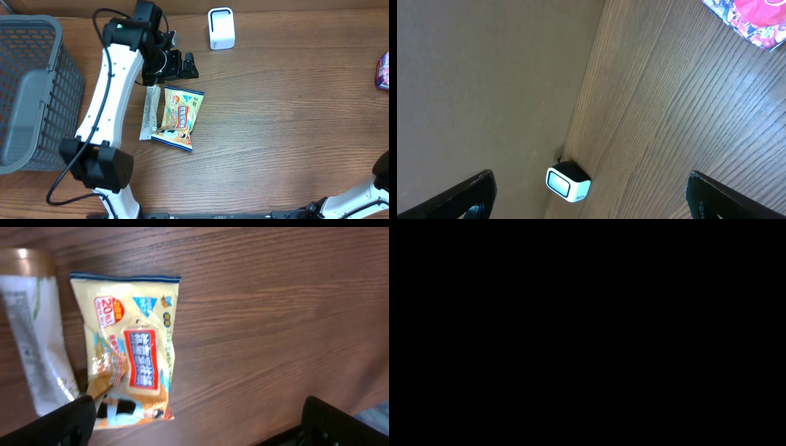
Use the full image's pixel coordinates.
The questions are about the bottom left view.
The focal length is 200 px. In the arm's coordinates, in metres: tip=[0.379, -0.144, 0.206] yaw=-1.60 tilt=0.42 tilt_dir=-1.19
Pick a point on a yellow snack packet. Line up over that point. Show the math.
Yellow snack packet: at (129, 349)
Spot straight below the gripper: (141, 325)
Gap right in the image ≈ -0.017 m
Gap up in the image ≈ -0.033 m
Image right, in the arm's axes = (cos(yaw), sin(yaw)) = (cos(-1.60), sin(-1.60)) = (-0.029, -1.000)
Image up, in the arm's axes = (-sin(yaw), cos(yaw)) = (1.000, -0.029)
Move = gap right · image right + gap up · image up = -0.017 · (-0.029, -1.000) + (-0.033) · (1.000, -0.029) = (-0.033, 0.018) m
Goal = tip + move = (0.379, -0.144) + (-0.033, 0.018) = (0.346, -0.126) m
Length of the move = √((-0.033)² + 0.018²) = 0.038 m
Already lined up (within 0.02 m)? 0.038 ≥ 0.02, so no
